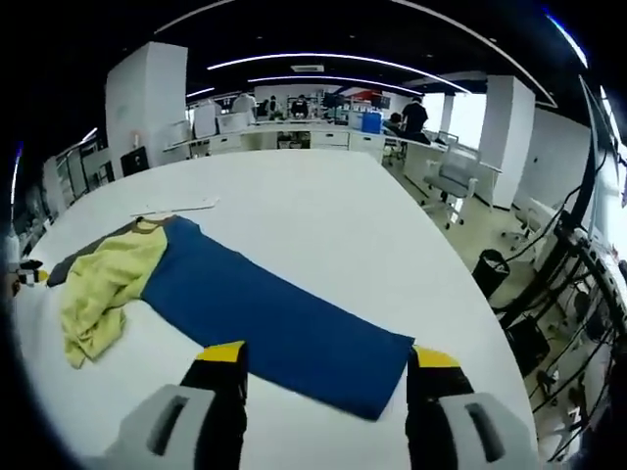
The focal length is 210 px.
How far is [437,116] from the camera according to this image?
4.38 m

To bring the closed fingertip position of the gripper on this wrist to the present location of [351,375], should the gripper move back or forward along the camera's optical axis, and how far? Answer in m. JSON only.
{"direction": "forward", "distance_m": 0.022}

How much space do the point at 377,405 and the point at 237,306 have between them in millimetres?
166

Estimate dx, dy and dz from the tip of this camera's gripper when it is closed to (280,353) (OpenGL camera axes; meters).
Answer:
(-0.049, -0.035, -0.036)

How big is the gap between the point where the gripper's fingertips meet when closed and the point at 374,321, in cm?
8.5

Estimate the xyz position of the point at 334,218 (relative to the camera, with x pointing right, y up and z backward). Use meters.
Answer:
(0.020, 0.058, -0.365)

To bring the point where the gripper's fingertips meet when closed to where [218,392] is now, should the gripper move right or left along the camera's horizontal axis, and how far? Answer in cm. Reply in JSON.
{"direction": "left", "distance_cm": 5.2}

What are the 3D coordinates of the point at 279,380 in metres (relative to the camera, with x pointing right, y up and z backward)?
(-0.036, -0.107, -0.144)

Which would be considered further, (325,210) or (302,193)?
(302,193)

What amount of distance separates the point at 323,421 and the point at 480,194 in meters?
3.88

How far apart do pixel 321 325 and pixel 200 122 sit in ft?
8.41

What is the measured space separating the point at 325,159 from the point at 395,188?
0.34m

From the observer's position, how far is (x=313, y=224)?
345 mm

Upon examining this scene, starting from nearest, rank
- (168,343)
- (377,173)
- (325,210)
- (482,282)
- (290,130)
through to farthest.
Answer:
(168,343) → (325,210) → (377,173) → (482,282) → (290,130)

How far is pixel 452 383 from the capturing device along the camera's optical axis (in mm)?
61

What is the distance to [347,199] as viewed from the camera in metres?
0.43

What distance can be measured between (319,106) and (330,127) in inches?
138.61

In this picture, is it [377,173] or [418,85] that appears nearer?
[377,173]

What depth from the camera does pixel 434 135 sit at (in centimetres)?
328.7

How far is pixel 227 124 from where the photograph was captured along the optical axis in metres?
1.79

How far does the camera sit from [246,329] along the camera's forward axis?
18.1cm

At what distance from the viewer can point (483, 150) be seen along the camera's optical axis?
270.9 cm

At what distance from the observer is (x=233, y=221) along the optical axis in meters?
0.35

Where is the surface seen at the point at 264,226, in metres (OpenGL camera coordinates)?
(-0.100, 0.042, -0.336)

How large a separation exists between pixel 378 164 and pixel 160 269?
0.77 m

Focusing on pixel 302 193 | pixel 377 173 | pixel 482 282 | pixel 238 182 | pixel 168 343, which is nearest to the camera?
pixel 168 343

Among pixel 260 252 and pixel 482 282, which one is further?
pixel 482 282
